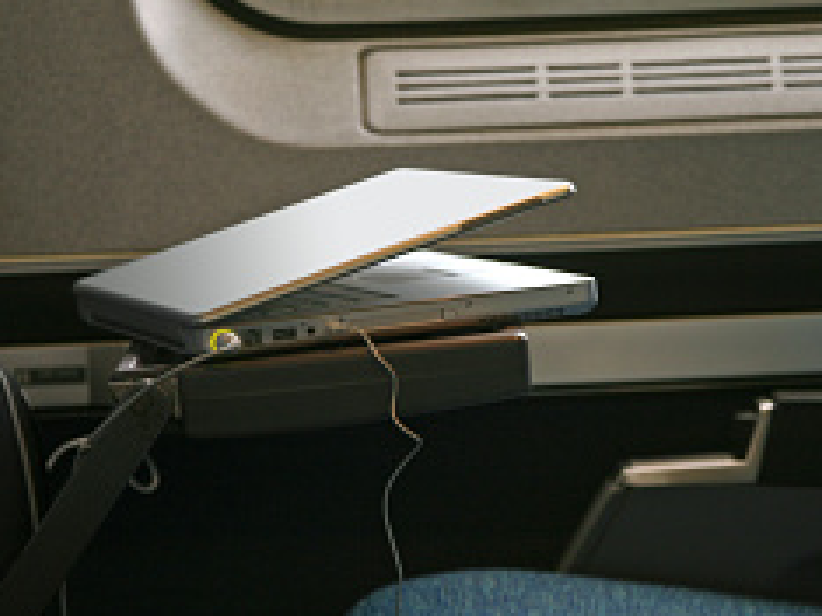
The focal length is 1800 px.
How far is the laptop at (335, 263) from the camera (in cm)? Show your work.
Edge pixels: (98, 328), (594, 279)
Actual size ~ 37.6 cm
Size in pixels = sqrt((594 - 98)**2 + (328 - 279)**2) = 498 px
Distance from the camera = focal length * actual size / size in pixels = 1800 * 37.6 / 498 = 135.9 cm
